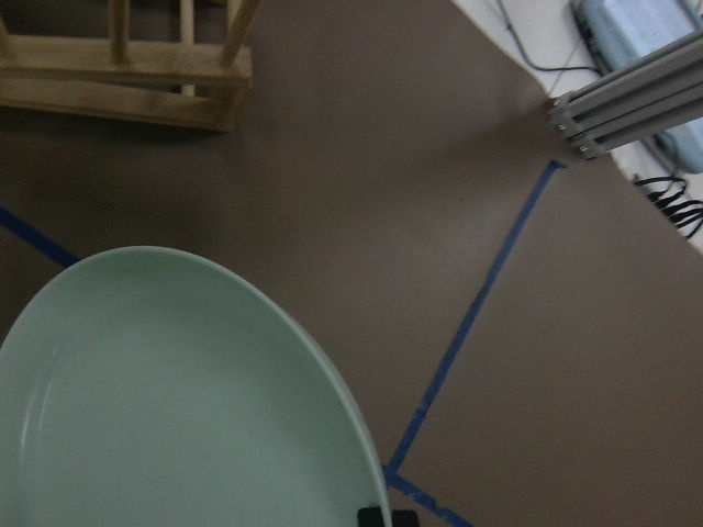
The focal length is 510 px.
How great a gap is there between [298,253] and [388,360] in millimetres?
113

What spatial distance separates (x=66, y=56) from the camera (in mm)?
279

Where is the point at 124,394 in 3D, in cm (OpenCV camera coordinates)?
(-9.6, 5.5, 21.6)

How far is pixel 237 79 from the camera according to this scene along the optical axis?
296mm

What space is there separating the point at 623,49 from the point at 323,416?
0.71 m

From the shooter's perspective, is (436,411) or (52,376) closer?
(52,376)

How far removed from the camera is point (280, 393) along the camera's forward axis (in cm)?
19.5

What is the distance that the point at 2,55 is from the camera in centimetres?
26.9

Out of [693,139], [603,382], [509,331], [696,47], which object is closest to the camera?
[696,47]

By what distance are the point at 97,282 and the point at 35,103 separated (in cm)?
17.8

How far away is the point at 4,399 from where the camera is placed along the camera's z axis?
220 mm

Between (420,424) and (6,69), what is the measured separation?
365 millimetres

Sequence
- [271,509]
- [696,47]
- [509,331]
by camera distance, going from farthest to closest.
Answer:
[509,331]
[696,47]
[271,509]

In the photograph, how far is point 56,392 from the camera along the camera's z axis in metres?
0.23

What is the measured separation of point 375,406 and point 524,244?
210 millimetres

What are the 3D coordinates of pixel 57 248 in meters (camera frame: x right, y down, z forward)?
(-0.189, -0.011, 0.328)

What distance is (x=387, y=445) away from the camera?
0.40m

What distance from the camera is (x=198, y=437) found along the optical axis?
0.667ft

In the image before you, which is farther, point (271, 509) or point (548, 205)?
point (548, 205)

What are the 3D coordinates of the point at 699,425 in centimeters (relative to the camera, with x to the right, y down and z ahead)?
(37.2, 17.1, 54.2)

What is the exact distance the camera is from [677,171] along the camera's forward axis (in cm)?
73.4

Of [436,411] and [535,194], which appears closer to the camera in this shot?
[436,411]

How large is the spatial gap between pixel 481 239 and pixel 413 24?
0.669 feet
